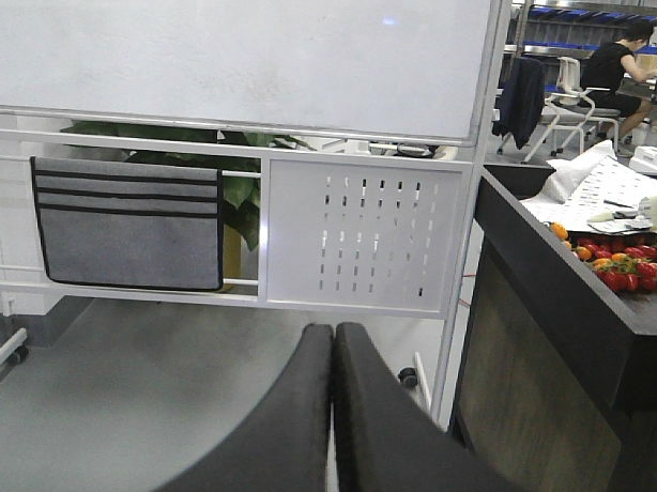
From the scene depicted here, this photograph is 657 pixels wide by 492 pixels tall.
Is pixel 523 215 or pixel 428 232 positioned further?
pixel 428 232

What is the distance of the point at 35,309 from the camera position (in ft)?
5.637

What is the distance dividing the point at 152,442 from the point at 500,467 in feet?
2.791

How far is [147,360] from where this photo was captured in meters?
1.708

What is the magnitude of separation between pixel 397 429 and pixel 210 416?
151.0 centimetres

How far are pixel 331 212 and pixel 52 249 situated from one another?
64.0 centimetres

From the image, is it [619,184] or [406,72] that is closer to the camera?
[406,72]

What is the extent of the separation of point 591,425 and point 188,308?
157.2 cm

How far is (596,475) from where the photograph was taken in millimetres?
743

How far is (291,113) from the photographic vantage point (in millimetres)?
1098

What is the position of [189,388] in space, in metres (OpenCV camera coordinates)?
(-0.410, 0.423, 1.588)

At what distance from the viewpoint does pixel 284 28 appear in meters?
1.038

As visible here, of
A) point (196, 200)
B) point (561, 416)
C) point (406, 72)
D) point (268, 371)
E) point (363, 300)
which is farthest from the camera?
point (268, 371)

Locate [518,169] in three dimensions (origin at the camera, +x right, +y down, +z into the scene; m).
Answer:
(0.445, -0.180, 1.234)

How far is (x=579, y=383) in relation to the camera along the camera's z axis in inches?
31.22

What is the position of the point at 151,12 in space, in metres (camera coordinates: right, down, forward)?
(-0.347, -0.460, 1.034)

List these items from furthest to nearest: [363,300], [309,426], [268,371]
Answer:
[268,371] > [363,300] > [309,426]

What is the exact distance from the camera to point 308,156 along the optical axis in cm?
112.2

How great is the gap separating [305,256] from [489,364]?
1.550 ft

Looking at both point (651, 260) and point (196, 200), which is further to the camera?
point (196, 200)

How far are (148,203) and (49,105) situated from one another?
279mm

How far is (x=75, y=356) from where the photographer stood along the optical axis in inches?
67.26

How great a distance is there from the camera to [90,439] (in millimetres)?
1375
